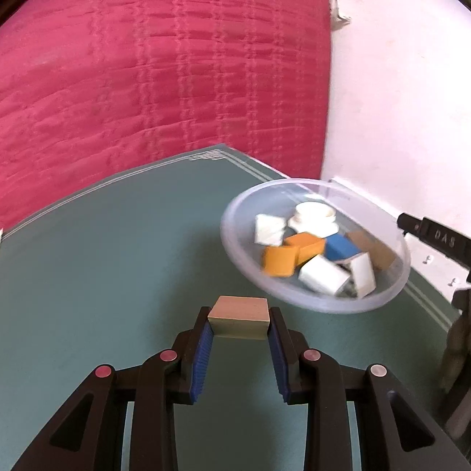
Operator: To get the tan wooden block at (x=236, y=317) sharp after focusing on the blue block at (x=340, y=247), would the focus have to move closer in?
Robot: Yes.
Operator: Taking error as where the robot ended minus where it should be, in image x increasing rightward: if it should be at the tan wooden block at (x=236, y=317) but ended at the blue block at (x=340, y=247), is the error negative or positive?
Robot: Positive.
